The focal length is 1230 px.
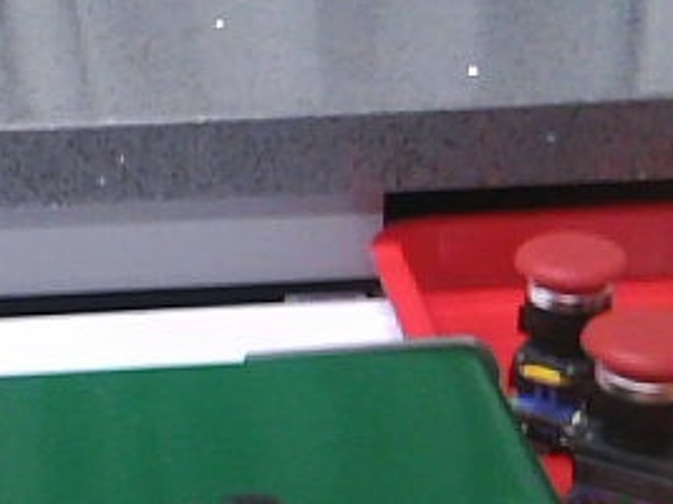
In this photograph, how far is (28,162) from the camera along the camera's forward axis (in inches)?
20.37

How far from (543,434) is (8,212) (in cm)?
24.8

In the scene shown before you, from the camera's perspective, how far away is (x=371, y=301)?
0.572 meters

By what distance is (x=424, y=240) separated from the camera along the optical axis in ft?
1.838

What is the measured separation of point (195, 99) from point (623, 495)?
10.14 inches

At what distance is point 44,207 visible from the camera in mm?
528

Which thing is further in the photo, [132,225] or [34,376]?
[132,225]

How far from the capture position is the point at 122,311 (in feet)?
1.863

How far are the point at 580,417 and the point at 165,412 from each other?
0.438 ft

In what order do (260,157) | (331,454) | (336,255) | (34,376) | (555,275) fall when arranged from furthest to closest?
1. (336,255)
2. (260,157)
3. (555,275)
4. (34,376)
5. (331,454)

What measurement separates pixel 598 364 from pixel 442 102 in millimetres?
190

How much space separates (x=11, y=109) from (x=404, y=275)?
7.36 inches

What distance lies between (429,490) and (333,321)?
0.779 feet

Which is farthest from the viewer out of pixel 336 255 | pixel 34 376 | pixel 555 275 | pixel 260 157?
pixel 336 255

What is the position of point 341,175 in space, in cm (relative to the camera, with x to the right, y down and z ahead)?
(0.2, -3.3, 53.6)

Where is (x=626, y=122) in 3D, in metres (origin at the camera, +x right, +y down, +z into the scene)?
(0.122, -0.055, 0.538)

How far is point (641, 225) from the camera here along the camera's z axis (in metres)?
0.568

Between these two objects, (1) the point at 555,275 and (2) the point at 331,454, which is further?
(1) the point at 555,275

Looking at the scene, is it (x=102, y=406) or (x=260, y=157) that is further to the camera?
(x=260, y=157)

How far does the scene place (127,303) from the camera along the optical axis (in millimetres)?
569

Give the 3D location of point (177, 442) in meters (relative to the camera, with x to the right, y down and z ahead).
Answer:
(-0.044, 0.053, 0.342)

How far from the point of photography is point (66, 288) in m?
0.562

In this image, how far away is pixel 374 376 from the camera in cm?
37.3
